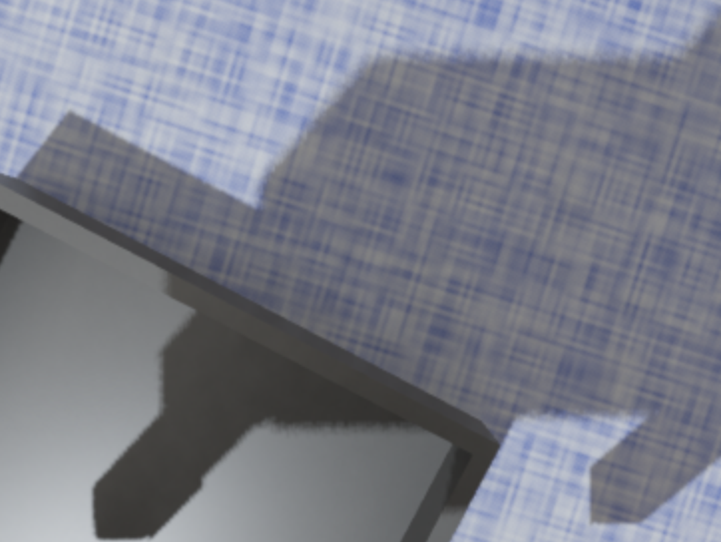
The tray at pixel (148,455) lies at roughly 14.9 cm from the camera.
From the tray at pixel (148,455) to the point at (208,154) it is 7.8 cm.
From the lens, the point at (644,114) is about 15.2 cm away.
The camera sees the point at (220,180) at a depth of 15.4 cm.
From the point at (220,180) to the point at (644,114) it is 11.0 cm.
